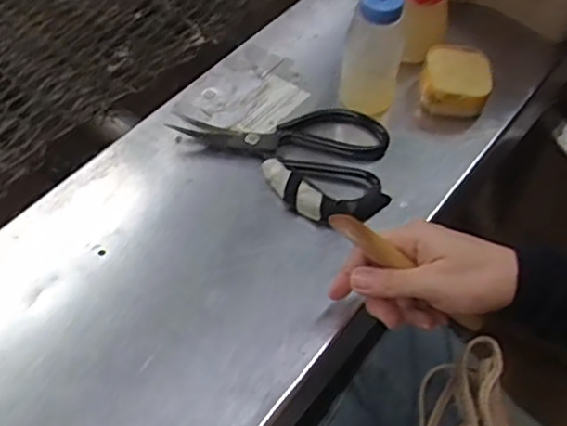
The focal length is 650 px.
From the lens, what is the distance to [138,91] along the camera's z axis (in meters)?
0.646

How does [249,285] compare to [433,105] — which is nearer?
[249,285]

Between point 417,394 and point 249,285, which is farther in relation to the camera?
point 417,394

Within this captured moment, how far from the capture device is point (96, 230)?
52.0cm

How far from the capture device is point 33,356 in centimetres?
45.6

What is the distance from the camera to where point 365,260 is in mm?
444

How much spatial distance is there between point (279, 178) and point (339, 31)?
0.237 meters

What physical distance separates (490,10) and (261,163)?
318 millimetres

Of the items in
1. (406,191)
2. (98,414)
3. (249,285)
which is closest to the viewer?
(98,414)

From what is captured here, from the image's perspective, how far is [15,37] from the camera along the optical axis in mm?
695

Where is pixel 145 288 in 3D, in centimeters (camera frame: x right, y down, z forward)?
(-10.3, 5.6, 49.0)

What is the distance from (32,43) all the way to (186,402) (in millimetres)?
436

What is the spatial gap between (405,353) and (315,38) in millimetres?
328

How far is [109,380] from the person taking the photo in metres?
0.449

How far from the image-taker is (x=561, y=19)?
644 millimetres

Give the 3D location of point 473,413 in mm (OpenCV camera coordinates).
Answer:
(158, 167, 532)

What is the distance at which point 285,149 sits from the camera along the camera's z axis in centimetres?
56.5

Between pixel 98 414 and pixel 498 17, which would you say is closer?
pixel 98 414

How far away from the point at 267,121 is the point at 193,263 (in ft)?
0.529

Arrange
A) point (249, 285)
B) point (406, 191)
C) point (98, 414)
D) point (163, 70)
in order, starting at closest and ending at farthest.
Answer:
point (98, 414), point (249, 285), point (406, 191), point (163, 70)

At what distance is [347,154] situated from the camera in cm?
56.8

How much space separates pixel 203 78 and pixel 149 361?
29.1 centimetres

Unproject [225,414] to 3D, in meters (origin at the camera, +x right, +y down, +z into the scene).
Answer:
(-0.039, 0.135, 0.434)
